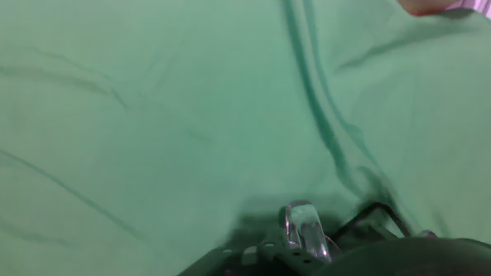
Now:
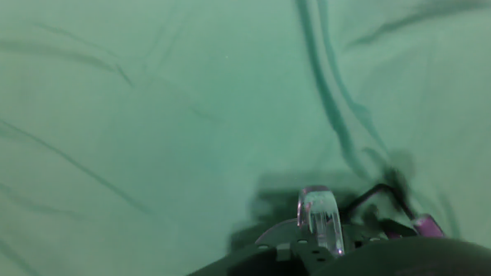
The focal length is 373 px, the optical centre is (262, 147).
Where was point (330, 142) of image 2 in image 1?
[324, 161]
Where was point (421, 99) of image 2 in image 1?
[411, 119]
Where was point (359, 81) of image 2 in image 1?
[351, 102]
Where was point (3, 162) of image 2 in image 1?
out of view
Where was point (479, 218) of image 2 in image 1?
[473, 235]
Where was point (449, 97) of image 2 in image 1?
[437, 116]
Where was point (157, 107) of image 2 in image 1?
[152, 129]
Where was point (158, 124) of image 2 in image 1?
[152, 146]
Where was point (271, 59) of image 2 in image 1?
[264, 81]
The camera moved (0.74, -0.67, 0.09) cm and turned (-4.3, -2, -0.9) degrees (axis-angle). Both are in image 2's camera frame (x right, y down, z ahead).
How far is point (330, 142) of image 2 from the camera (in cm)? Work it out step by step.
In image 1: (324, 161)
Lens distortion: small
Without the rotation = (324, 161) rotated by (4.3, 2, 0.9) degrees = (337, 134)
Shift in y = 134 - 142 = -8 px, too small to triangulate
Depth by eye: about 35.0 cm
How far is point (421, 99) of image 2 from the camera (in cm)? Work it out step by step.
In image 1: (411, 119)
Lens distortion: small
Without the rotation = (411, 119) rotated by (4.3, 2, 0.9) degrees = (428, 93)
Shift in x = 428 - 421 = 7 px, too small to triangulate
Depth by eye: about 35.0 cm
